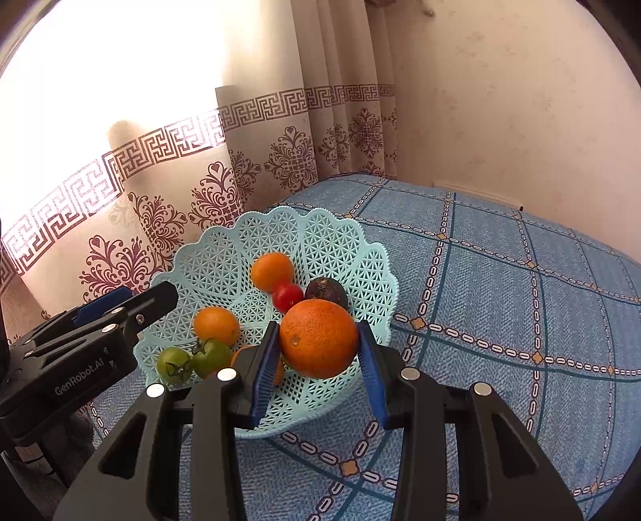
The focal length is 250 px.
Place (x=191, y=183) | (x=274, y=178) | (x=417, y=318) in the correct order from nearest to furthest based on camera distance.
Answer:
(x=417, y=318), (x=191, y=183), (x=274, y=178)

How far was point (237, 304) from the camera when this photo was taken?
0.777ft

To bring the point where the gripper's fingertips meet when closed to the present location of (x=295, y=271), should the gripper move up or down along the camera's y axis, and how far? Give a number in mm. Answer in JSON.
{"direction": "up", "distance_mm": 29}

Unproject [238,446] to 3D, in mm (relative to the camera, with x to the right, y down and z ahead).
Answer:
(-57, 131, 135)

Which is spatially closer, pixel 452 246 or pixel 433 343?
pixel 433 343

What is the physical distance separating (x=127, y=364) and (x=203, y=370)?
84 mm

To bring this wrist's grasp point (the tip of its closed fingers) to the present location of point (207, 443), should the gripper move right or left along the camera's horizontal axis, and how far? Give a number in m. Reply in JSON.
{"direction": "left", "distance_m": 0.029}

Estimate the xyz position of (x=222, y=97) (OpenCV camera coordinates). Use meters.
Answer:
(-0.172, -0.300, 0.347)

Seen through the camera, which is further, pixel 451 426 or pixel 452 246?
pixel 452 246

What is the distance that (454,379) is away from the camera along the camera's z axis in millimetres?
153

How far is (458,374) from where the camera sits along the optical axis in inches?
6.13

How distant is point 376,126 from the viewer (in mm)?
587

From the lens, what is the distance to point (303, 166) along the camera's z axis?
17.54 inches

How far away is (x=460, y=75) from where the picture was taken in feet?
1.921

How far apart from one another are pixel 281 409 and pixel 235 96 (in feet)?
1.544

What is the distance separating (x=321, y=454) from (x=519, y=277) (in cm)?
26.2

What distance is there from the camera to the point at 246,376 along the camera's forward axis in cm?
7.7

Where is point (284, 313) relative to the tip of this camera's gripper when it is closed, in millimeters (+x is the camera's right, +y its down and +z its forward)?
(-31, 6, 82)

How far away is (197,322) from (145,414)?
0.146m

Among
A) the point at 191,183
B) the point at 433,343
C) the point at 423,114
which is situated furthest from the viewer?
the point at 423,114

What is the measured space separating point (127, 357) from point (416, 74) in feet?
3.487

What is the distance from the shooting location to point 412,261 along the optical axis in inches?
9.77

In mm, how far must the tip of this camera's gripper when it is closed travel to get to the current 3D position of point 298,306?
24

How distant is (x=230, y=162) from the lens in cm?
29.6

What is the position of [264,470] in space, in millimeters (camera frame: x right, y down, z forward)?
(-37, 140, 122)

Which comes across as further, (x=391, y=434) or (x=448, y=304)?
(x=448, y=304)

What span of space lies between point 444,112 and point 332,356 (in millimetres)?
996
